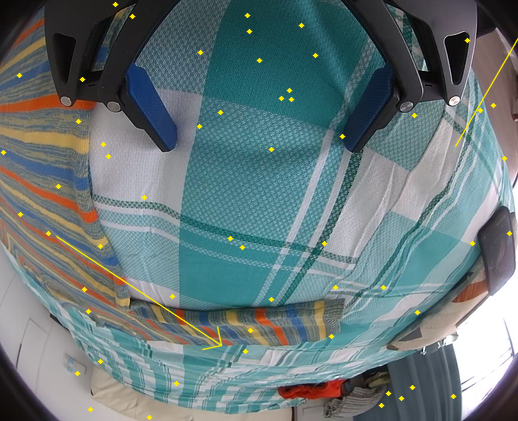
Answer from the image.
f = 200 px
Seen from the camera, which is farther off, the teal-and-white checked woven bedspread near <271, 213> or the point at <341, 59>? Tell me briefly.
Probably the teal-and-white checked woven bedspread near <271, 213>.
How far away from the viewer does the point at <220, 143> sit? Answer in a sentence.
That's 90 mm.
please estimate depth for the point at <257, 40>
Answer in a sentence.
It's about 64 mm away.
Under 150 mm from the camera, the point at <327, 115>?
yes
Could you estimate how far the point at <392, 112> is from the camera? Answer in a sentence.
I'd estimate 62 mm.
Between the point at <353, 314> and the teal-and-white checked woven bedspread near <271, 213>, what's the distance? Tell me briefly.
179 mm or so.
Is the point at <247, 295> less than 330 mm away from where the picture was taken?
yes
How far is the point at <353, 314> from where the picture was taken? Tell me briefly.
Roughly 192 mm.
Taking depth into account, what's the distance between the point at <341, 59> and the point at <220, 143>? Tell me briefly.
~71 mm
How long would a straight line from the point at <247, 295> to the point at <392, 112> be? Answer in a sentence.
I get 164 mm.
